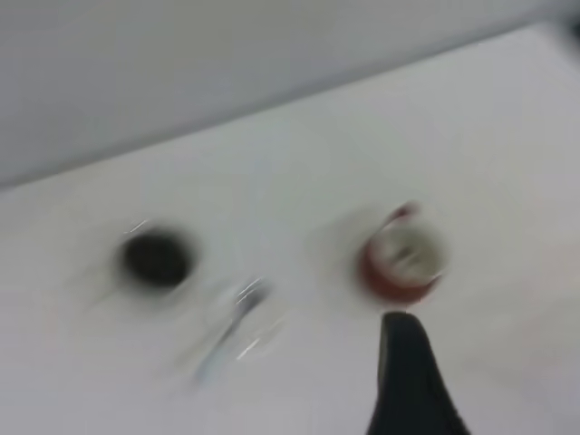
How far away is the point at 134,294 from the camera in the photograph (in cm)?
62.3

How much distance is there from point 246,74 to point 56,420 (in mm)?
461

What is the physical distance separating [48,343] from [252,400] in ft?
0.729

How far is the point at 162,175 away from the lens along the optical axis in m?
0.697

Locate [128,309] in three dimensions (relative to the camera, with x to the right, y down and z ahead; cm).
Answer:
(-18.5, 9.4, 61.6)

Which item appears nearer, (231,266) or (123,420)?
(123,420)

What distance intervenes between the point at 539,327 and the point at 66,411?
21.74 inches

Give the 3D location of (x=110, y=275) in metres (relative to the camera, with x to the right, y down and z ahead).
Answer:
(-0.209, 0.058, 0.629)

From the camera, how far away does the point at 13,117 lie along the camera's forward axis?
1.995 ft

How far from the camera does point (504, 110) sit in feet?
2.813

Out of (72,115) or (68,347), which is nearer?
(68,347)

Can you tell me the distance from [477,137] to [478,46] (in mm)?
187

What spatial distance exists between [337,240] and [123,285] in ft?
0.857

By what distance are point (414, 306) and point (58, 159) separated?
18.65 inches

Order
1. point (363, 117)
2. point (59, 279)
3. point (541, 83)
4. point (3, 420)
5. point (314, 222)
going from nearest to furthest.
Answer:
point (3, 420) < point (59, 279) < point (314, 222) < point (363, 117) < point (541, 83)

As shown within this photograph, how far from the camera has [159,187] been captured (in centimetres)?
68.9

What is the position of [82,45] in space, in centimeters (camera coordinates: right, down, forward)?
(-21.6, -18.1, 56.9)

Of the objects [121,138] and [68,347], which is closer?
[68,347]

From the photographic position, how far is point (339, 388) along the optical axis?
61.9 centimetres

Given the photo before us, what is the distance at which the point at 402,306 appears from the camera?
674mm

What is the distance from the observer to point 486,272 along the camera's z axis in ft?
2.357

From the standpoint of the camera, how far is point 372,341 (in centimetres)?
64.9

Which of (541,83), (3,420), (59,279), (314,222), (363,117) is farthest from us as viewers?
(541,83)
